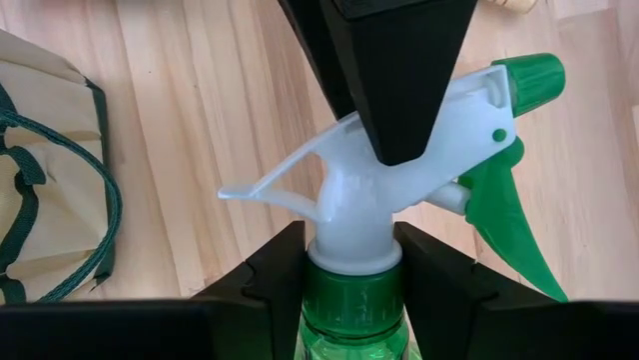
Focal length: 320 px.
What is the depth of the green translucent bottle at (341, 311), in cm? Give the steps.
Actual size ~ 2.8 cm
Edges: (303, 311), (402, 311)
Size in the image = 402 - 303 = 99 px
Depth = focal length * actual size / size in the image = 320 * 2.8 / 99 = 9.1 cm
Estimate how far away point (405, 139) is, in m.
0.077
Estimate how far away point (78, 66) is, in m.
0.272
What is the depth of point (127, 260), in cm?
27.9
